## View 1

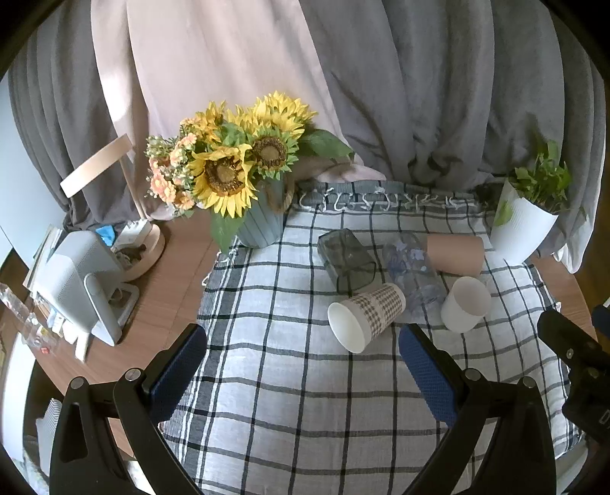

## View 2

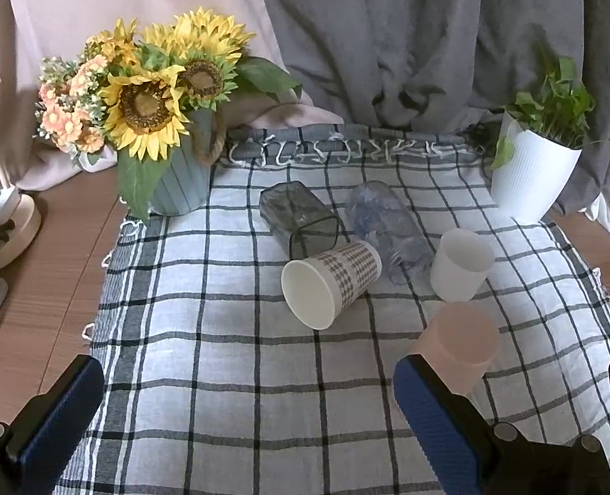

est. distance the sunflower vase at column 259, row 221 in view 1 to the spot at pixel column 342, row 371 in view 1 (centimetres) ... 26.7
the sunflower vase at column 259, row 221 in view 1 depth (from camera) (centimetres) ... 38.7
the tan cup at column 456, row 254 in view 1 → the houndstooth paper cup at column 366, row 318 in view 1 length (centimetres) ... 20.5
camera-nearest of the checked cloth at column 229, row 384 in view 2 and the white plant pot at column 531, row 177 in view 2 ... checked cloth
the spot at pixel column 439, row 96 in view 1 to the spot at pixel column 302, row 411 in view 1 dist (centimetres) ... 56.4
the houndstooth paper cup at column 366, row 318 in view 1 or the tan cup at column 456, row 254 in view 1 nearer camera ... houndstooth paper cup
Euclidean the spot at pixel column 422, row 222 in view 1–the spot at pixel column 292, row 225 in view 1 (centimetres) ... 27.4
